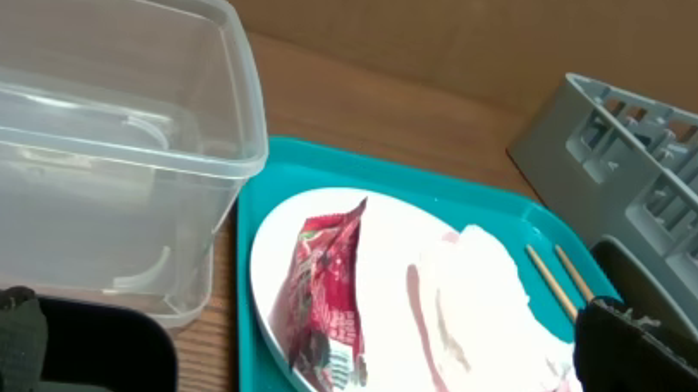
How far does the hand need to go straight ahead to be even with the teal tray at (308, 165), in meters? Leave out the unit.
0.30
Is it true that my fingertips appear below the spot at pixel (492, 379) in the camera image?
no
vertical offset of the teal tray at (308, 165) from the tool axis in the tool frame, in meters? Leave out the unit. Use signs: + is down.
0.15
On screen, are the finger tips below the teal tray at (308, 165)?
yes
